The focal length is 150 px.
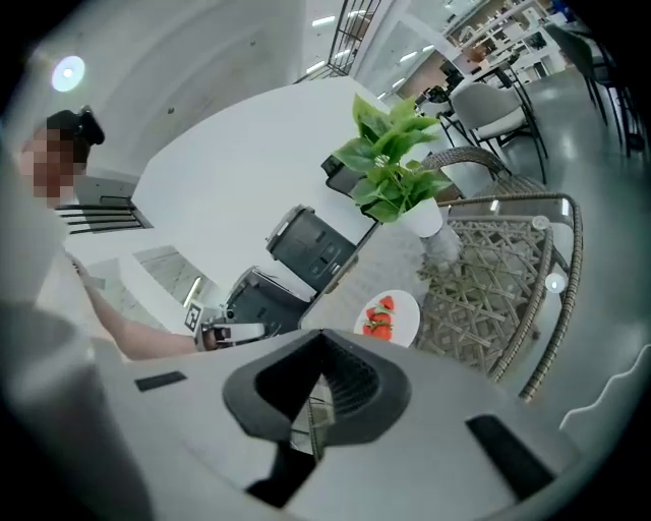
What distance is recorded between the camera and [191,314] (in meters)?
0.242

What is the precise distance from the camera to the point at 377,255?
51.3 cm

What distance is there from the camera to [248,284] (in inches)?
53.65

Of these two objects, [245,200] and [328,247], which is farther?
[245,200]

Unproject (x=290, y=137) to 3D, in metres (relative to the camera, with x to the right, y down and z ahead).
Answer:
(-0.453, -1.574, 1.704)

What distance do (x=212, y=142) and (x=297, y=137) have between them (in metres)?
1.240

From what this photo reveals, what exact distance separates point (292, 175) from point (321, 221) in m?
0.897

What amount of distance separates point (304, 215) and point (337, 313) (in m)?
1.020

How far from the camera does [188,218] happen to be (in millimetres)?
1751

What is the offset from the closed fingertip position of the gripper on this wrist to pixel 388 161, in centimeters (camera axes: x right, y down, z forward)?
(11.7, -22.0, 12.5)

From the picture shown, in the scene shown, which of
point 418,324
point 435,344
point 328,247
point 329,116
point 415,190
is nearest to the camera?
point 435,344

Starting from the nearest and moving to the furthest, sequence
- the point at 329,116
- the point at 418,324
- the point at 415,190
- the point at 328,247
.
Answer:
the point at 418,324, the point at 415,190, the point at 328,247, the point at 329,116

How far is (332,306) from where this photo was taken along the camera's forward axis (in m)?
0.539

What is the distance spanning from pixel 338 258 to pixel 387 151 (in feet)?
3.904

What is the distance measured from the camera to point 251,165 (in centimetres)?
171.9

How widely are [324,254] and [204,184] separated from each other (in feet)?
6.387

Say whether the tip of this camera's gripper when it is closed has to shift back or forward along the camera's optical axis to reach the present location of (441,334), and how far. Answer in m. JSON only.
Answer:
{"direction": "forward", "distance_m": 0.090}

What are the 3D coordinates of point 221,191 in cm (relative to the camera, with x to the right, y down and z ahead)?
(-138.1, -87.5, 173.7)

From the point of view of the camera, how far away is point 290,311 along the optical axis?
1474 mm

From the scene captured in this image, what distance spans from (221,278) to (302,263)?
4.760ft

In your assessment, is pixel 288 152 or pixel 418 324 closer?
pixel 418 324

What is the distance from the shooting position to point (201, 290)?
12.785 ft

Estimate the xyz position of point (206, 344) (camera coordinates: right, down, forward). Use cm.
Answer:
(-22.7, 16.8, 23.0)

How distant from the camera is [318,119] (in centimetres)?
169.8

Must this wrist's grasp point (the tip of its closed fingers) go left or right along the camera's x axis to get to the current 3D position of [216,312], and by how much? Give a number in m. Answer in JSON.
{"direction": "left", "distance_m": 0.220}

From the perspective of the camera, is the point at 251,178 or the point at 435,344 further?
the point at 251,178

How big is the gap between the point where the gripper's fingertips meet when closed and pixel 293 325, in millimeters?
1513
